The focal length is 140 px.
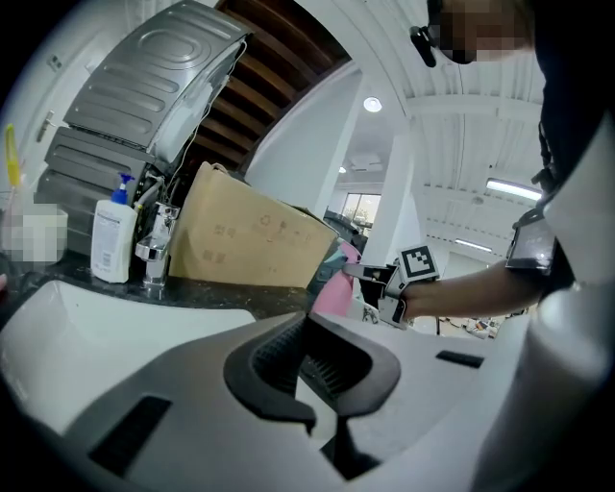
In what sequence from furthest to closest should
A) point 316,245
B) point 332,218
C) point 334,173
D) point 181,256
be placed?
point 332,218 > point 334,173 > point 316,245 > point 181,256

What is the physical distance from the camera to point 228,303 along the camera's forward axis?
29.9 cm

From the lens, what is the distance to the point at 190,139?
4.333 feet

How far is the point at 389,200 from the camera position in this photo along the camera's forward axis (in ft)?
4.473

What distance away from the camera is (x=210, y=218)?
31.6 cm

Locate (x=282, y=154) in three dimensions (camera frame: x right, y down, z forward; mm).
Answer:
(-263, -908, 1327)

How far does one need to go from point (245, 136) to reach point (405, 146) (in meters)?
1.977

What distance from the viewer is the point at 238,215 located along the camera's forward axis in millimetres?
352

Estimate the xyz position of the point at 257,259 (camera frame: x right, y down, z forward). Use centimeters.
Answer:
(-15.5, 5.1, 42.7)

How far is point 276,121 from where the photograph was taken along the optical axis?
1377 mm

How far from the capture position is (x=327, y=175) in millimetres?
819

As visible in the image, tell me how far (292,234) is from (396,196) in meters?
1.360

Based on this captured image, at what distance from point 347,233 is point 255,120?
169.4cm

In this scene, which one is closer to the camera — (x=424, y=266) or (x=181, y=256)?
(x=424, y=266)

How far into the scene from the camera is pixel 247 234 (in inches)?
15.11

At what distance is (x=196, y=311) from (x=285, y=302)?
0.240m

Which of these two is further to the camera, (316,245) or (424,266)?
(316,245)

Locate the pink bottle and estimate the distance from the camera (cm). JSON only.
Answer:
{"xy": [332, 289], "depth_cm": 32.9}
